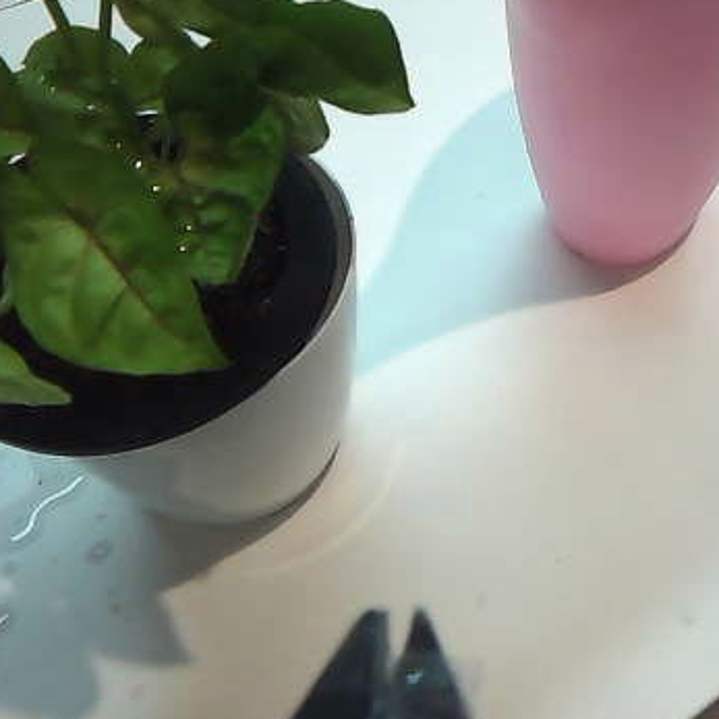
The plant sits 6.1 inches from the gripper's fingertips.
